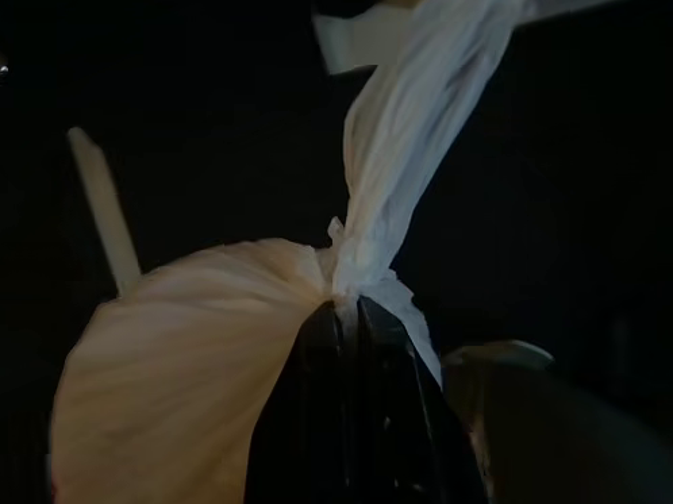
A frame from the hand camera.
[INFO] the point at (281,307) distance from lens: 12.1 cm
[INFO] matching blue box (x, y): matching blue box not visible
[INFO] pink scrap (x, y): no pink scrap in this image
